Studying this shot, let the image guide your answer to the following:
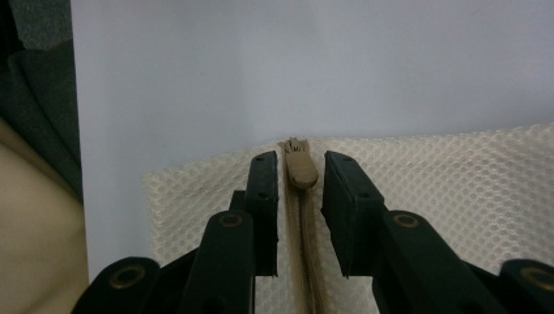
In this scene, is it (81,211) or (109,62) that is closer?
(109,62)

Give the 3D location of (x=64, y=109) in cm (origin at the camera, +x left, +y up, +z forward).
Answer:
(15.9, 3.5, 21.1)

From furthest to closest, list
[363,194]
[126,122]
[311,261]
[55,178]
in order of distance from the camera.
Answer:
1. [55,178]
2. [126,122]
3. [311,261]
4. [363,194]

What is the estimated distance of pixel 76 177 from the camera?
198 millimetres

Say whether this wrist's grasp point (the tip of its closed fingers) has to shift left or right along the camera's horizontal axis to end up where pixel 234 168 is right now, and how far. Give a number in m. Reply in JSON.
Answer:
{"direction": "left", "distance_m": 0.026}

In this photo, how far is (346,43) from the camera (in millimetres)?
140

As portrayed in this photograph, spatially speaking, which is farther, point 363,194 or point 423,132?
point 423,132

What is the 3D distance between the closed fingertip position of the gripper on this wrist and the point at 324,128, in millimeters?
32

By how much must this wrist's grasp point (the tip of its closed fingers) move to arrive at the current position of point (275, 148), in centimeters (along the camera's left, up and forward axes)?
(0.9, 1.0, 1.7)

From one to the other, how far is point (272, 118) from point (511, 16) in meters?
0.133

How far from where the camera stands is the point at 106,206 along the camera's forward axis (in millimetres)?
128

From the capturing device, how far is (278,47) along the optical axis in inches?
5.46

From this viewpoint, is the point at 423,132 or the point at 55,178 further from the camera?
the point at 55,178

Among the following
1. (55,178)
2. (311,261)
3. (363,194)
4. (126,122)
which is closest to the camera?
(363,194)

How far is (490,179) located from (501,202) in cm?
1.0

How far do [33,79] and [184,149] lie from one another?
0.176 m

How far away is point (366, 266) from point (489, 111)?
0.369 feet

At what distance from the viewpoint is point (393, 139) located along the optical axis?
132mm

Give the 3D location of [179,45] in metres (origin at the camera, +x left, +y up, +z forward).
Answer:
(0.047, 0.054, 0.138)

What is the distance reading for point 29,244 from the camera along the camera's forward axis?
0.169m

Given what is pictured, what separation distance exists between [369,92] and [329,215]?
74 millimetres

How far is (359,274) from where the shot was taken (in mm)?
74

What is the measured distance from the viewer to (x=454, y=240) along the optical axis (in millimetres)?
107

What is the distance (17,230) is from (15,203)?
1.7cm

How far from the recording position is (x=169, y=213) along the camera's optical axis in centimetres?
11.5

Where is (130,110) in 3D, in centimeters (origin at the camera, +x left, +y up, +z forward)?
(6.9, 2.2, 13.4)

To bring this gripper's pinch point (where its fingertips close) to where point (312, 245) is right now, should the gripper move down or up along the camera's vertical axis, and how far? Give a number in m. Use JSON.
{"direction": "down", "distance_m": 0.024}
